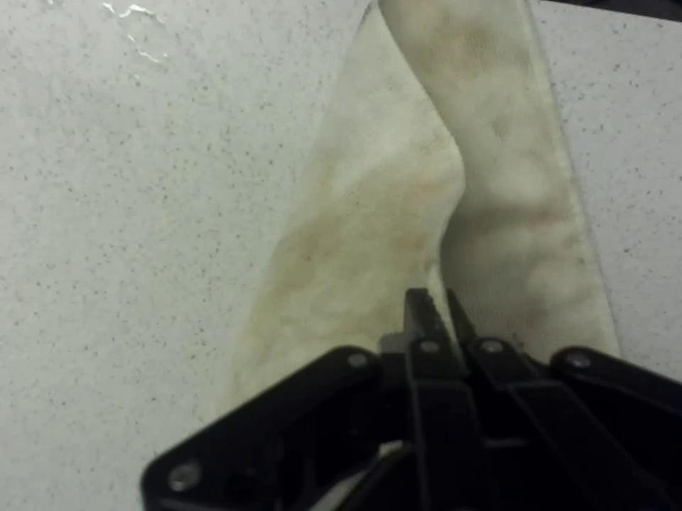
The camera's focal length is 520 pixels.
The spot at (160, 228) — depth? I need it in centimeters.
The camera is 28.8 centimeters from the spot at (160, 228).
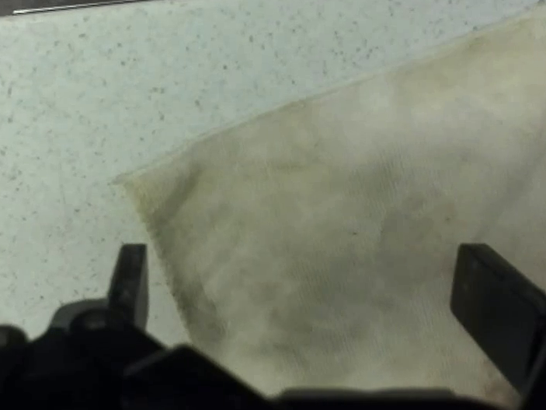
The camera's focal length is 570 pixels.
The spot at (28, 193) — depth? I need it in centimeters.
The camera is 25.5 centimeters from the spot at (28, 193).
